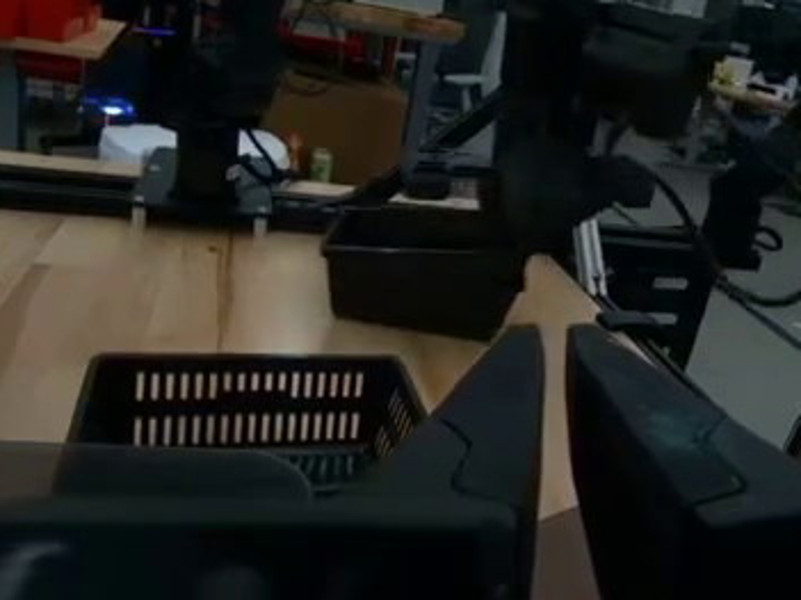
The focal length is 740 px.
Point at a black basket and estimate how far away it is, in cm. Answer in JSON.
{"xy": [427, 270], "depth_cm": 57.9}
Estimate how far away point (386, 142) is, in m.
2.550
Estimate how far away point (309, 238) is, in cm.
73.3
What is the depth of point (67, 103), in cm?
325.4
